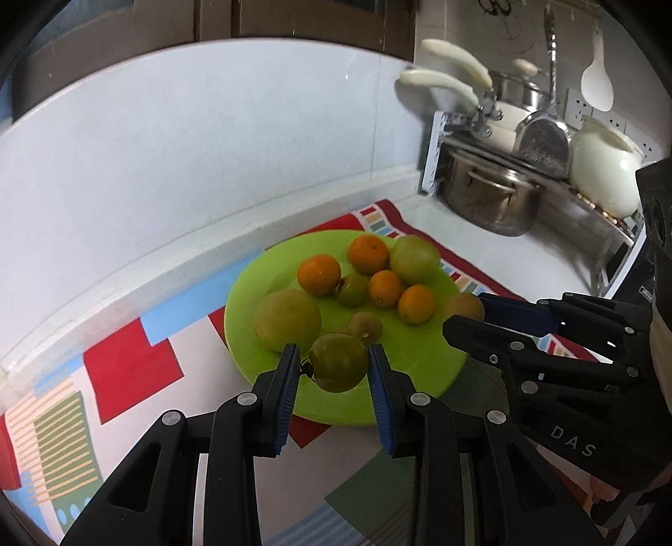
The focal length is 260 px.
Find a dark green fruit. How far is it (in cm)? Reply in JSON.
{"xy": [339, 359], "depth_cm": 10.5}
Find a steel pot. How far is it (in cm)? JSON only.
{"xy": [488, 194], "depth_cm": 33.1}
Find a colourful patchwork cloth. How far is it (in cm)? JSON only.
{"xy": [334, 488], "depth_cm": 13.0}
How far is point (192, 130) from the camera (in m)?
0.172
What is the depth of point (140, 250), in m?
0.197
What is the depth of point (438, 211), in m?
0.407
